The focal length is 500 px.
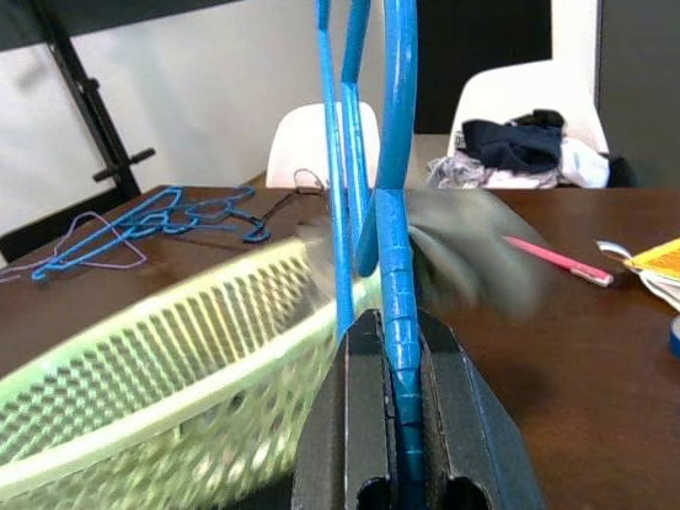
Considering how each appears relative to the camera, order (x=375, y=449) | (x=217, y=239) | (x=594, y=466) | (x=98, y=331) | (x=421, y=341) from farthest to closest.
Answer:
(x=217, y=239), (x=98, y=331), (x=594, y=466), (x=421, y=341), (x=375, y=449)

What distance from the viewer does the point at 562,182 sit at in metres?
0.906

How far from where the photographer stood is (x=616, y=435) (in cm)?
30.6

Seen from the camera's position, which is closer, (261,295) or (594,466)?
(594,466)

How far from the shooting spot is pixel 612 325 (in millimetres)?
391

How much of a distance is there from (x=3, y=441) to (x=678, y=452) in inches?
15.60

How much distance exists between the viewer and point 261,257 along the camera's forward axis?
15.82 inches

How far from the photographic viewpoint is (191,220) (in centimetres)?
82.8

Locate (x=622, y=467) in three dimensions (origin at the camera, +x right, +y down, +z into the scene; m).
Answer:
(0.166, 0.124, 0.287)

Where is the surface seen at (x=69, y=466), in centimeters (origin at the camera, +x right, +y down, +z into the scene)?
(-10.6, 8.3, 19.7)

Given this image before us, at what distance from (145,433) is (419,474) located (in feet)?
0.527

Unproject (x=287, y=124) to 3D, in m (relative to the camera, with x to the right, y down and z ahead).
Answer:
(-0.107, -0.265, 1.010)

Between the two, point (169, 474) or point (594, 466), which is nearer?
point (169, 474)

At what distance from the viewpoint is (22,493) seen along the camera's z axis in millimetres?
200

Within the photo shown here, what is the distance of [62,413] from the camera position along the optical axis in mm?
325

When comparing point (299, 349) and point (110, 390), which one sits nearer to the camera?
point (299, 349)

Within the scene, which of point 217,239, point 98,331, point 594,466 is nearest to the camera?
point 594,466

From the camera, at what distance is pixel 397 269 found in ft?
0.323

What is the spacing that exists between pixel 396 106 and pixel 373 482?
0.068 meters

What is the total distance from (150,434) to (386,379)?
6.23 inches

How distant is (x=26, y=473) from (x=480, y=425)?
200 mm

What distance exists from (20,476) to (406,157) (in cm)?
19.8

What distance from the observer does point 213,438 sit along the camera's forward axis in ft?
0.728
